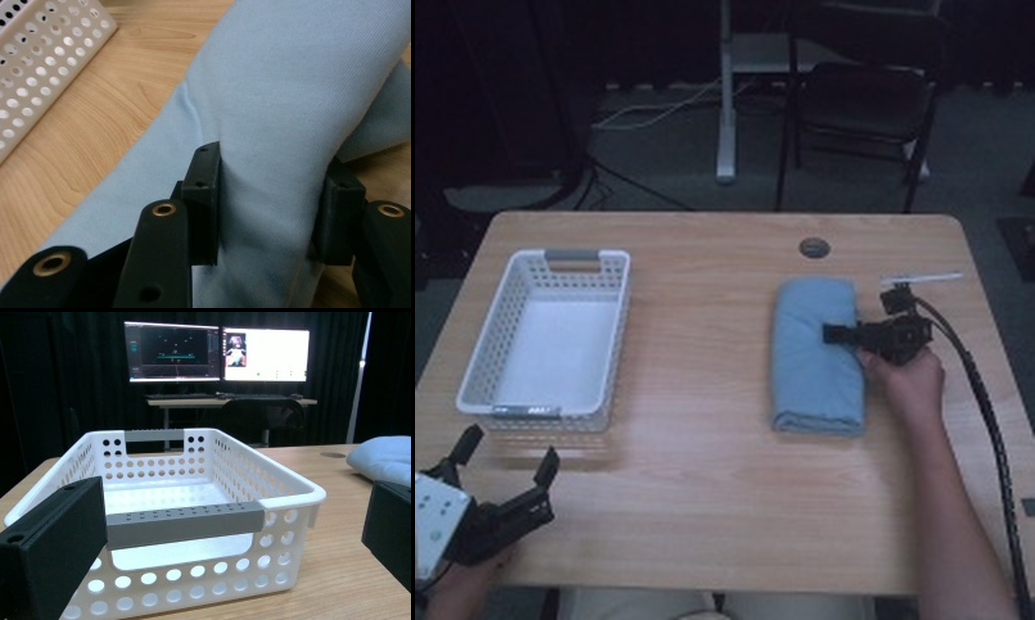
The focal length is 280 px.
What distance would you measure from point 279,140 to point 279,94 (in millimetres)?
16

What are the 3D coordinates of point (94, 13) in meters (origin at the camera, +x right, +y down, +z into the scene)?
(-0.119, -0.152, 0.312)

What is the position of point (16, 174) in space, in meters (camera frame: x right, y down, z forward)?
(-0.179, 0.020, 0.281)

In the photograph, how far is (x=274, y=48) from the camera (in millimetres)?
95

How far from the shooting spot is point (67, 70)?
0.316 m

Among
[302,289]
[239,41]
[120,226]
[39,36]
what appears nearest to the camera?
[302,289]

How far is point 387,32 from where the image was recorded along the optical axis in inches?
2.91

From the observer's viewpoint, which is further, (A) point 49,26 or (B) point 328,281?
(A) point 49,26

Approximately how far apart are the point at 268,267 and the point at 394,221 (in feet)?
0.118

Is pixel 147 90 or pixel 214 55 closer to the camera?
pixel 214 55

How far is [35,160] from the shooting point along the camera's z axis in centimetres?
27.6

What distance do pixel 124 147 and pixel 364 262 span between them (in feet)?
0.581

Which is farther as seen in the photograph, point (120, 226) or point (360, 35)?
point (120, 226)

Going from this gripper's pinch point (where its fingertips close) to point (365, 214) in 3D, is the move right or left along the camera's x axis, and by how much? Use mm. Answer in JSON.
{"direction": "right", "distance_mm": 21}

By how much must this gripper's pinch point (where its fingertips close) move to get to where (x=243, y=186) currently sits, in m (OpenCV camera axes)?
(-0.008, 0.002, -0.025)

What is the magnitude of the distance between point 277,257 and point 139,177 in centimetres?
11.9

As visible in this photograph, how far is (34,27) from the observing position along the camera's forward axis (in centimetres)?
28.2

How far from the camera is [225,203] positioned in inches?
3.49

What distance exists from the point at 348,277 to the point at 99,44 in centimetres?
33.6

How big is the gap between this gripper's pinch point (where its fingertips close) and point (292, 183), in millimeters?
32

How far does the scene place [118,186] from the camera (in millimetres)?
183

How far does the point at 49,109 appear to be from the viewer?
0.321 metres

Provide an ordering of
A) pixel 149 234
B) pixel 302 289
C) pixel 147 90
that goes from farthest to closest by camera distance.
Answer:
pixel 147 90, pixel 302 289, pixel 149 234

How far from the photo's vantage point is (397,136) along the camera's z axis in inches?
3.52

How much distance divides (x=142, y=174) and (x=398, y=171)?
139mm

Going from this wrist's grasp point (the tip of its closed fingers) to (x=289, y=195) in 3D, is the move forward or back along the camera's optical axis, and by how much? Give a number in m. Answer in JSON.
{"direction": "back", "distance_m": 0.032}

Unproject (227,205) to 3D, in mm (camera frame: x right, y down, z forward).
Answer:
(7, 16, 88)
